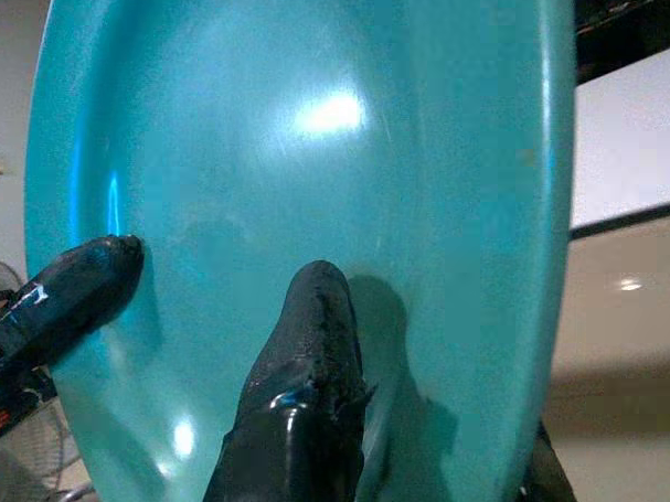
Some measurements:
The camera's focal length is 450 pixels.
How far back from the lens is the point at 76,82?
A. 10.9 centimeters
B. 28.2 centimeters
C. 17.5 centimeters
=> C.
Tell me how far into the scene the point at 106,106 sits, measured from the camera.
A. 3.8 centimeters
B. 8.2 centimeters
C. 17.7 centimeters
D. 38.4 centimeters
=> C.
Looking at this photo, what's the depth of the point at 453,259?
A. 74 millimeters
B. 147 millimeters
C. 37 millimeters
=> A.
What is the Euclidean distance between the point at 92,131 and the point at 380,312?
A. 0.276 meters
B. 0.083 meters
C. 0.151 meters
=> C.
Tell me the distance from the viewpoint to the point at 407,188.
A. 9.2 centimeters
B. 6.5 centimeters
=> A.
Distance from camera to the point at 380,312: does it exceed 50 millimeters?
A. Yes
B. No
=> A.
